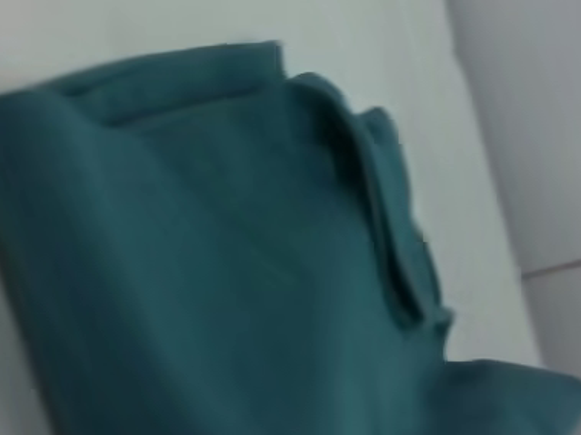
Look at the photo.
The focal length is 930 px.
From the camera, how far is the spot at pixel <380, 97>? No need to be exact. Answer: 602mm
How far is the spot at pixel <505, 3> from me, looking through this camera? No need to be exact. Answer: 867mm
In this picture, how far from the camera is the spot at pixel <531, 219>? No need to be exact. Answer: 842mm
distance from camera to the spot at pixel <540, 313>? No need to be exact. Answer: 830mm
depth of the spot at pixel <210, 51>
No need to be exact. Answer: 387mm
